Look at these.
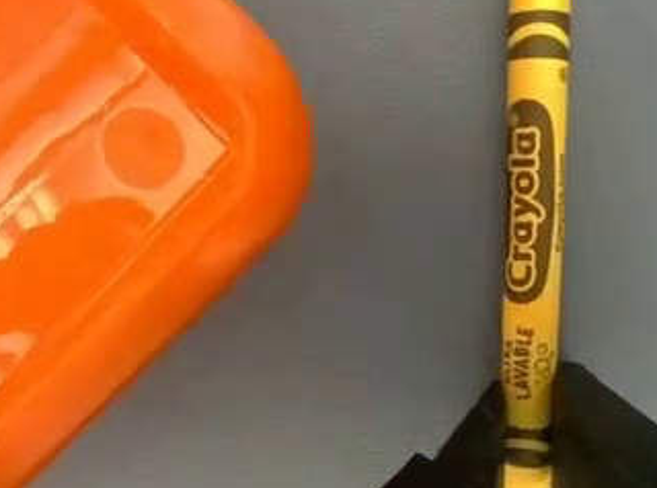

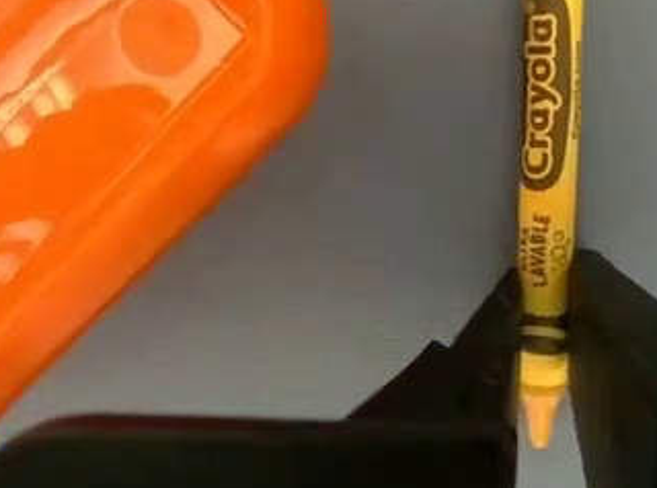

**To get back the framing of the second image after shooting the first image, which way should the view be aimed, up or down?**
down

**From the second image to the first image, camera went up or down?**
up

